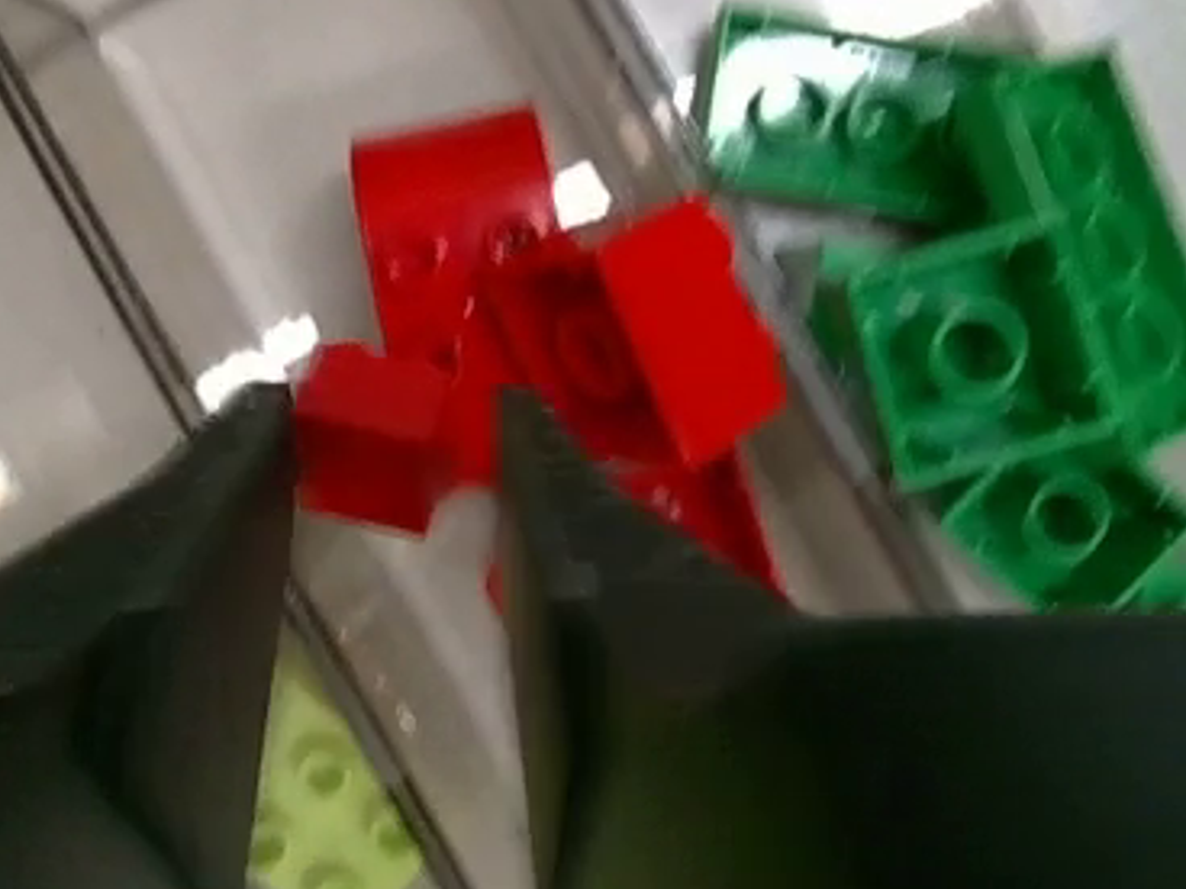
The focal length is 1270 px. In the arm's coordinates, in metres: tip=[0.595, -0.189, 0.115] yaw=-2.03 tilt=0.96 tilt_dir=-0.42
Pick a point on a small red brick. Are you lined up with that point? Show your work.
Small red brick: at (365, 442)
Spot straight below the gripper: (387, 408)
Offset right in the image ~ -0.003 m
Offset up in the image ~ -0.004 m
Image right, in the arm's axes = (cos(yaw), sin(yaw)) = (cos(-2.03), sin(-2.03)) = (-0.443, -0.896)
Image up, in the arm's axes = (-sin(yaw), cos(yaw)) = (0.896, -0.443)
Move = offset right * image right + offset up * image up = -0.003 * (-0.443, -0.896) + (-0.004) * (0.896, -0.443) = (-0.002, 0.004) m
New position = tip + move = (0.595, -0.189) + (-0.002, 0.004) = (0.593, -0.185) m
Distance to move = sqrt((-0.002)**2 + 0.004**2) = 0.004 m
Lined up (within 0.02 m)? 0.004 < 0.02, so yes
